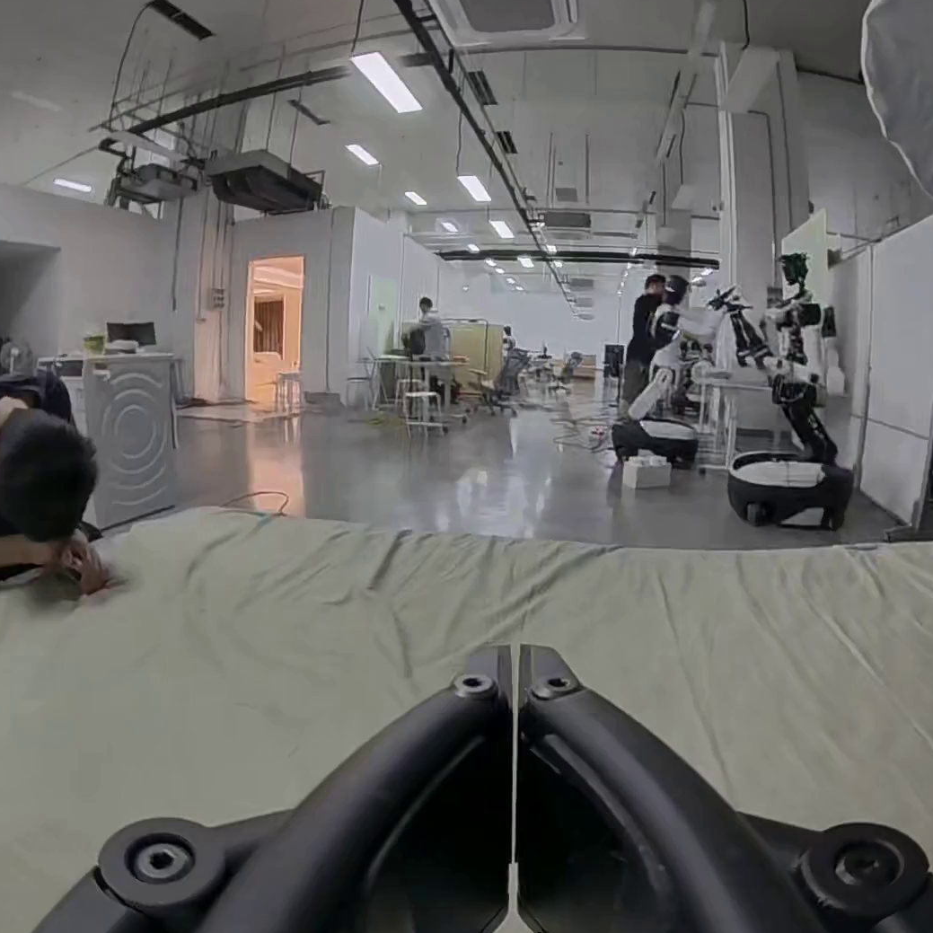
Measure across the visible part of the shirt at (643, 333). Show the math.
Actual size ≈ 61.9 cm
Edges: (639, 361), (650, 293)
Size in the image = sqrt((650 - 639)^2 + (361 - 293)^2) = 69 px
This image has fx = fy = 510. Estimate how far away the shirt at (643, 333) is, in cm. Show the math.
Distance = focal length * actual size / size in the image = 510 * 61.9 / 69 = 457.5 cm
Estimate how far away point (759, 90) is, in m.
3.63
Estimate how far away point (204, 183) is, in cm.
618.1
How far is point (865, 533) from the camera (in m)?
2.34
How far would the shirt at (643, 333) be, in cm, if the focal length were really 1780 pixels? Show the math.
Distance = focal length * actual size / size in the image = 1780 * 61.9 / 69 = 1596.8 cm
